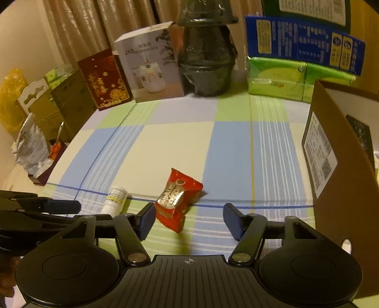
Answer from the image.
Q1. how far away is the white bottle @ (x=115, y=199) from pixel (x=227, y=90)
A1. Roughly 34.1cm.

Q2. How far from the camera would you say pixel (x=147, y=201) is?
A2. 23.6cm, roughly.

Q3. What is the true 3D distance from the brown cardboard box @ (x=331, y=154) to the red packet @ (x=176, y=201)?
A3. Close to 18.2cm.

Q4. Is distance camera to the white bottle @ (x=115, y=199) smaller than 32cm? (yes/no)
A4. Yes.

Q5. Tell me if the red packet @ (x=176, y=201) is farther away than the brown cardboard box @ (x=331, y=154). (yes/no)
A5. Yes.

